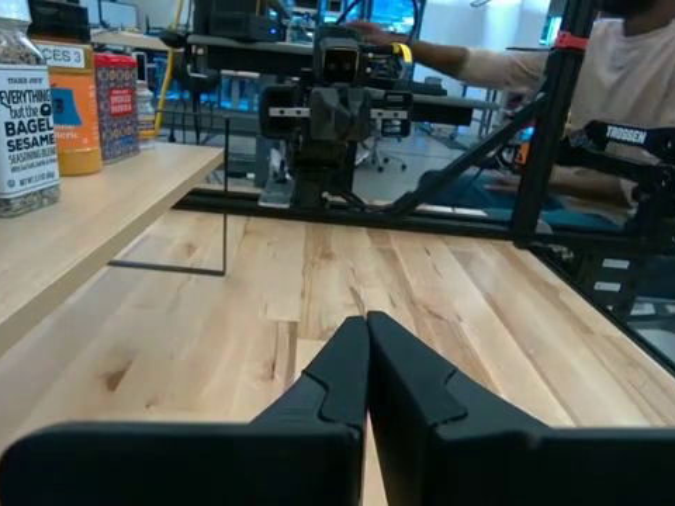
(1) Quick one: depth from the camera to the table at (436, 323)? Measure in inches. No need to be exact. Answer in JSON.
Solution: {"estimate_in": 19}
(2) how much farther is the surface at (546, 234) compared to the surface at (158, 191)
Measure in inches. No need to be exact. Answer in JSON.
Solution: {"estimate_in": 19}
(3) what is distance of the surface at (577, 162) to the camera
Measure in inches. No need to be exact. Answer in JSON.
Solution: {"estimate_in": 30}
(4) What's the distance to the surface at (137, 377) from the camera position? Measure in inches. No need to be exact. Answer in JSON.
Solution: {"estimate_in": 14}
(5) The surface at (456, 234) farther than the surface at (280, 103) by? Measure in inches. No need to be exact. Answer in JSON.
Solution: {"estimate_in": 9}
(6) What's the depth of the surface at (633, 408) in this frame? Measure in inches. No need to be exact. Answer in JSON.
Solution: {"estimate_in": 15}
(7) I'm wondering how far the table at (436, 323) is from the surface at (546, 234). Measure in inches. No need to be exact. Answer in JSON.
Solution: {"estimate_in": 16}
